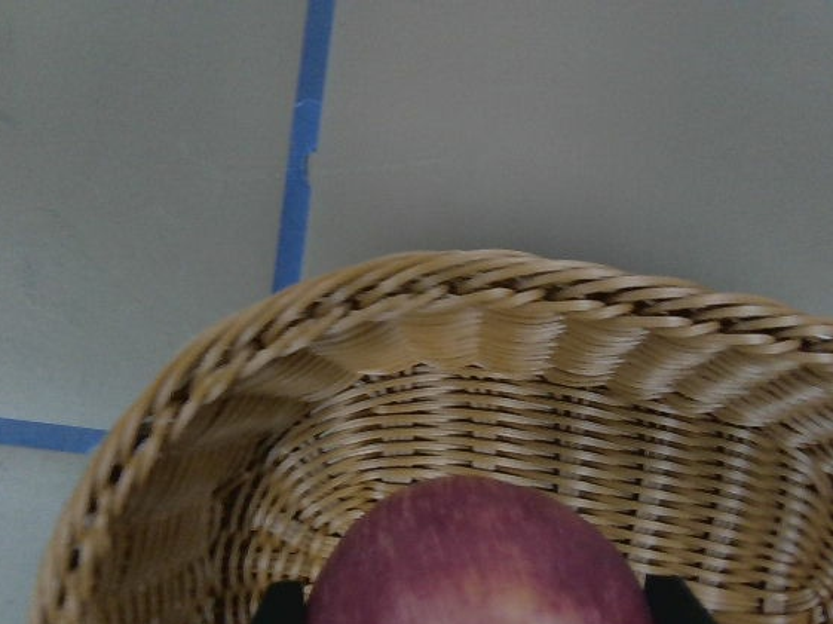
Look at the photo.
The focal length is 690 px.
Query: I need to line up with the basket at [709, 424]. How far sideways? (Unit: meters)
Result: right by 0.094 meters
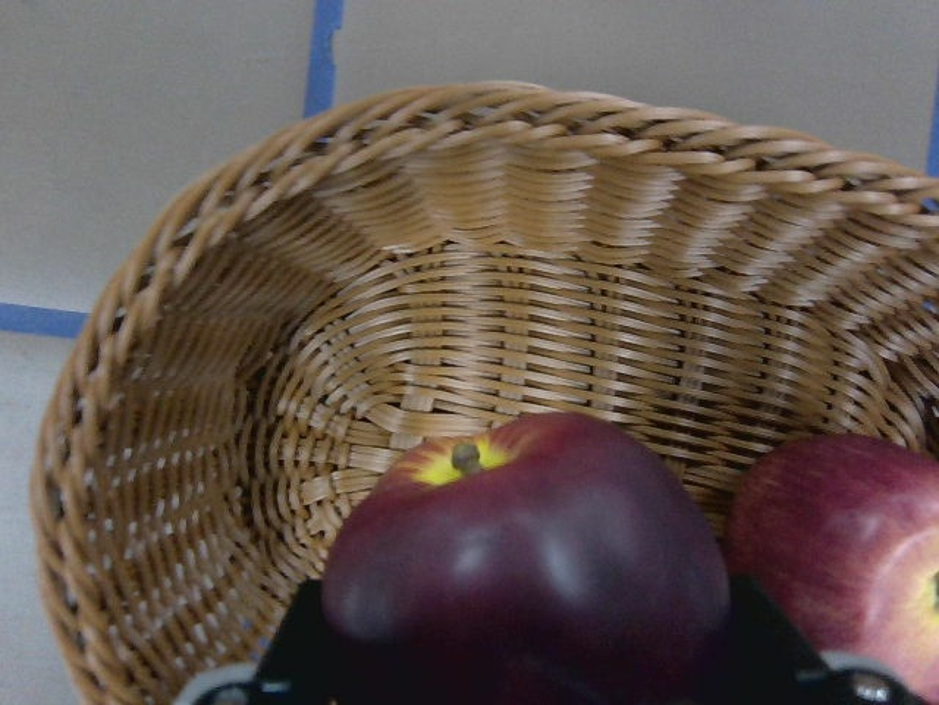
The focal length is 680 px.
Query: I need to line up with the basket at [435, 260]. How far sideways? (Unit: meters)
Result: left by 0.025 meters
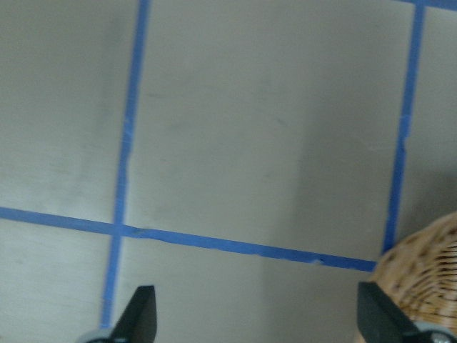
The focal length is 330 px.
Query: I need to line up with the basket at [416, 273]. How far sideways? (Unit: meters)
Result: right by 0.109 meters
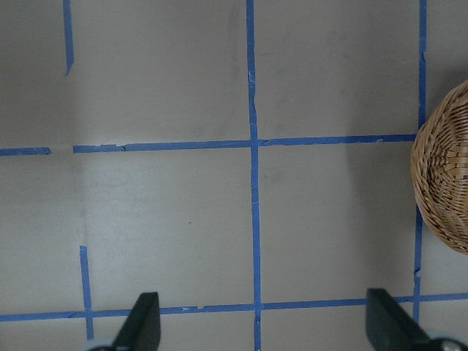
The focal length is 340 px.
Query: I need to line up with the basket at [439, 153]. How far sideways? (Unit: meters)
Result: right by 0.266 meters
